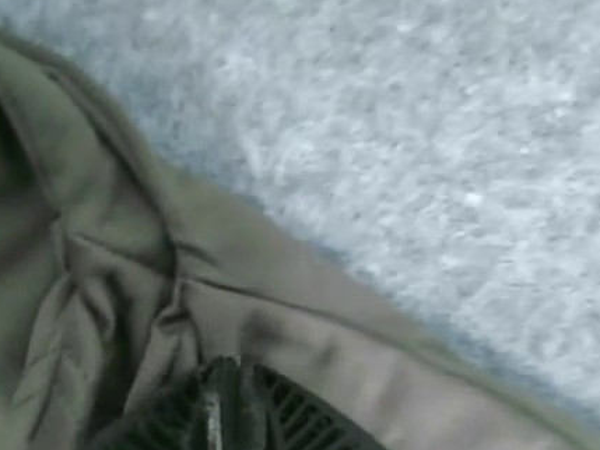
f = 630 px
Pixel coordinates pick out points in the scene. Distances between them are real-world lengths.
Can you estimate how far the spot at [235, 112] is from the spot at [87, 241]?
Approximately 1.6 inches.

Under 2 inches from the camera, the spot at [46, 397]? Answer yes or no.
no

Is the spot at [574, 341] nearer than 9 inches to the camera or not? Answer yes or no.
yes

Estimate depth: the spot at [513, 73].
Its depth is about 5.4 inches.

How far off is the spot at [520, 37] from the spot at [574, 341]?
Around 2.7 inches, point to point.

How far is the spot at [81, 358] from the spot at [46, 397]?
Roughly 0.4 inches in a straight line.

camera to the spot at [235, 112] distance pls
It's about 5.4 inches away.

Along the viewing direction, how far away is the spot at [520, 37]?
5.4 inches from the camera.

